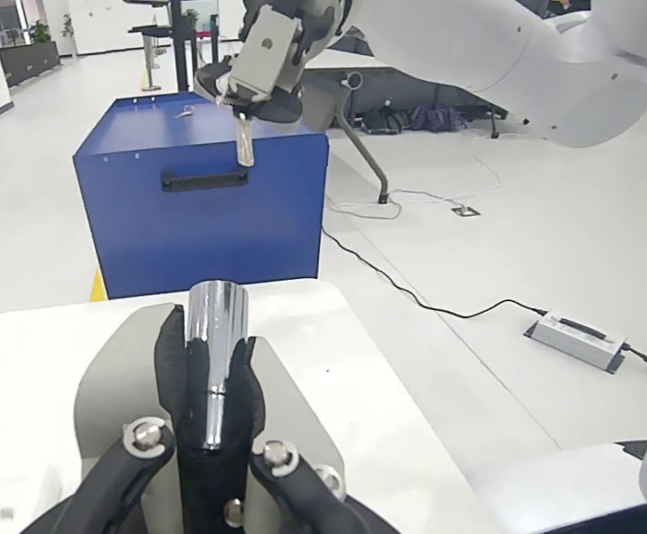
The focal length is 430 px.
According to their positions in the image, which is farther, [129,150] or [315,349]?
[129,150]

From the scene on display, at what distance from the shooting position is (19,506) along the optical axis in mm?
291

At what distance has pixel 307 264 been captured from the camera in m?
0.812

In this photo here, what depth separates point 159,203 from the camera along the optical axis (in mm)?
690

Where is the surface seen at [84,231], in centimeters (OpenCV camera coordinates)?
(-135.2, -23.6, 229.0)

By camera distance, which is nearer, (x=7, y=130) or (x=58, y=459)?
(x=58, y=459)

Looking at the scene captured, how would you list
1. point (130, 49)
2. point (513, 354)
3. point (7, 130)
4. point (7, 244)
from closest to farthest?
1. point (513, 354)
2. point (7, 244)
3. point (7, 130)
4. point (130, 49)

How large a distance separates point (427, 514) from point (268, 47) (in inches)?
15.14

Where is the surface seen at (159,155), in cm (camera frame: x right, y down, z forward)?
(-25.2, -17.8, 66.4)

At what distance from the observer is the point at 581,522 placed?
2.213 feet

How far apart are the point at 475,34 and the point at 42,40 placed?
25.327 feet

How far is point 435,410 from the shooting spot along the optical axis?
135.4 centimetres

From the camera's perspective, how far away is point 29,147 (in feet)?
12.802

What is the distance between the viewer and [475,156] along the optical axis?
368.3cm

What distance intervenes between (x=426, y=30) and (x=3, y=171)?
401.6 centimetres

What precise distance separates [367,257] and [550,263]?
82.1 cm

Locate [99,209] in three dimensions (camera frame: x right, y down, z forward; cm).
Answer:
(-36.3, -10.3, 66.7)

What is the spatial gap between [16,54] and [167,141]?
7.158 m

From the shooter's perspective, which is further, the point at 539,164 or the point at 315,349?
the point at 539,164

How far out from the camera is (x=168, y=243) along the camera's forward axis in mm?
722

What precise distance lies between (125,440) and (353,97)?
4381 millimetres

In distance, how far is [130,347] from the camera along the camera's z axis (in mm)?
94

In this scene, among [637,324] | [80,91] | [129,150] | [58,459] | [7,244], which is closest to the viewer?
[58,459]
